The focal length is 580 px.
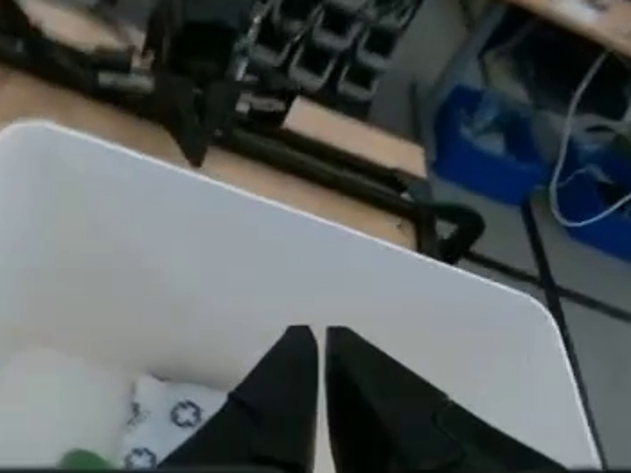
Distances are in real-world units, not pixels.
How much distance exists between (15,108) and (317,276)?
0.443m

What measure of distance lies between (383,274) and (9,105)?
0.487m

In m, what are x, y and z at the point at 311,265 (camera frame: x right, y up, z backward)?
(-0.004, -0.020, -0.397)

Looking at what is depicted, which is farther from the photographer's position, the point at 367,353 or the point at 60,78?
the point at 60,78

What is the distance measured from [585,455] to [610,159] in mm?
2888

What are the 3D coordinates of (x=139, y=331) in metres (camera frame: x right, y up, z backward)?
(-0.141, -0.076, -0.449)

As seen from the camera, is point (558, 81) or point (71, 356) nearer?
point (71, 356)

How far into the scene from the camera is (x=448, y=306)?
411mm

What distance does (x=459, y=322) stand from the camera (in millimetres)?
416

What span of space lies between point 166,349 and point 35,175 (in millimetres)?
183

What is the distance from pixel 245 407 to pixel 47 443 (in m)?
0.412

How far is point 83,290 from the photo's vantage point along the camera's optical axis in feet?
1.376

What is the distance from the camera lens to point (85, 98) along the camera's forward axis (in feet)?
2.255

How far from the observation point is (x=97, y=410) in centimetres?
44.1

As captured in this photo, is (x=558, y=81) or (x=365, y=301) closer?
(x=365, y=301)

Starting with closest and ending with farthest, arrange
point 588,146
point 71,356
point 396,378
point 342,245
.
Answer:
point 396,378, point 342,245, point 71,356, point 588,146

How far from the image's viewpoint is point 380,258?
38.9 centimetres

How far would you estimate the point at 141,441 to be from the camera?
16.73 inches

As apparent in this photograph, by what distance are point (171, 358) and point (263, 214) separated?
17.3 cm

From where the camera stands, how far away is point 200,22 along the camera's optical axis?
0.473 m

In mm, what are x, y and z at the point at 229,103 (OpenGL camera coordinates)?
(-76, 115, -502)

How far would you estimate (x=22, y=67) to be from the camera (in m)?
0.672

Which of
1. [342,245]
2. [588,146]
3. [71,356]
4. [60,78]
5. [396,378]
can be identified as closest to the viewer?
[396,378]
